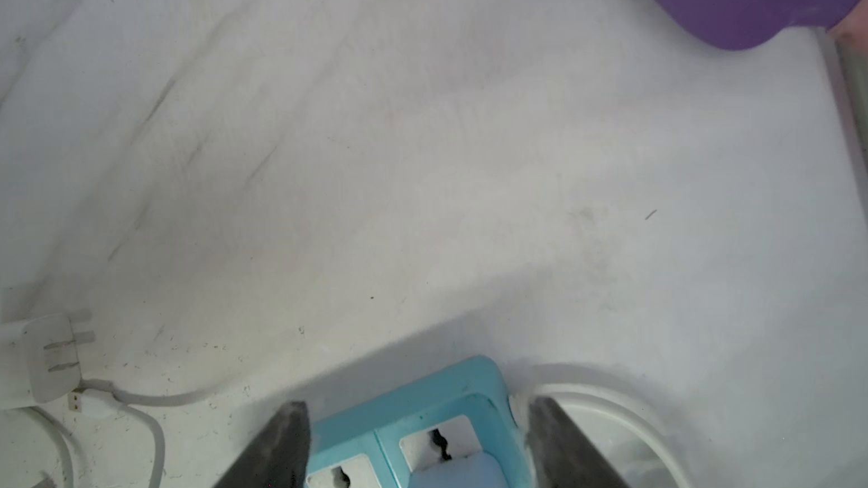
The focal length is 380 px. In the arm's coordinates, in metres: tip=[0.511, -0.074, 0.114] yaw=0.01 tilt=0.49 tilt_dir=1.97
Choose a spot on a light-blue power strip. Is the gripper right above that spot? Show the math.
Light-blue power strip: at (366, 429)
Going straight down, the gripper lands at: (455, 313)
Gap right in the image ~ -0.037 m
Gap up in the image ~ -0.046 m
Image right, in the arm's axes = (cos(yaw), sin(yaw)) = (cos(0.01), sin(0.01)) = (1.000, 0.010)
Image up, in the arm's axes = (-sin(yaw), cos(yaw)) = (-0.010, 1.000)
Move = gap right * image right + gap up * image up = -0.037 * (1.000, 0.010) + (-0.046) * (-0.010, 1.000) = (-0.037, -0.046) m
Target = tip + move = (0.511, -0.074) + (-0.037, -0.046) = (0.474, -0.120) m
Length of the move = sqrt((-0.037)**2 + (-0.046)**2) = 0.059 m
Lined up (within 0.02 m)? 0.059 >= 0.02, so no
